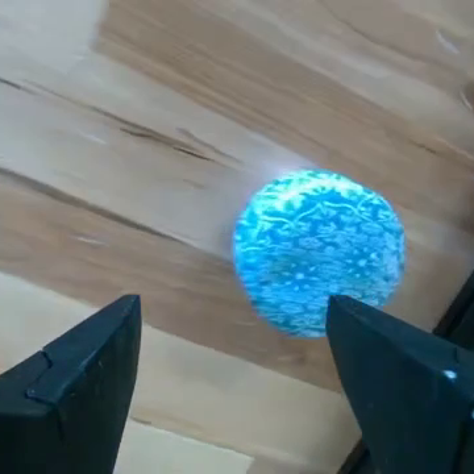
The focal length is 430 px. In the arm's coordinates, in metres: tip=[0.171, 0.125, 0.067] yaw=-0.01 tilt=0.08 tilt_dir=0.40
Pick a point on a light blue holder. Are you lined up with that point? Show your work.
Light blue holder: at (320, 245)
Spot straight below the gripper: (210, 219)
Error right in the picture ≈ 0.035 m
Error up in the picture ≈ 0.001 m
Picture right, in the arm's axes = (cos(yaw), sin(yaw)) = (cos(-0.01), sin(-0.01)) = (1.000, -0.010)
Picture up, in the arm's axes = (-sin(yaw), cos(yaw)) = (0.010, 1.000)
Move = error right × picture right + error up × picture up = 0.035 × (1.000, -0.010) + 0.001 × (0.010, 1.000) = (0.035, 0.001) m
Goal = tip + move = (0.171, 0.125) + (0.035, 0.001) = (0.206, 0.126) m
Length of the move = √(0.035² + 0.001²) = 0.035 m
Lined up (within 0.02 m)? 0.035 ≥ 0.02, so no
